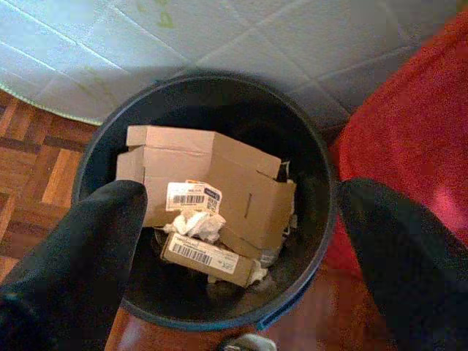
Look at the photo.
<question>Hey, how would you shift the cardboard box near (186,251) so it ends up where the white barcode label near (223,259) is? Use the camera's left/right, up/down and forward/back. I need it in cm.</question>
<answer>5.3 cm right, then 1.4 cm down, then 0.7 cm forward</answer>
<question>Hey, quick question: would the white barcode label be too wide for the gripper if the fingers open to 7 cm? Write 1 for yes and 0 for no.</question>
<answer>0</answer>
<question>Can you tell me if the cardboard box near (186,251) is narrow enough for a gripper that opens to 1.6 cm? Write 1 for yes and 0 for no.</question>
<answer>0</answer>
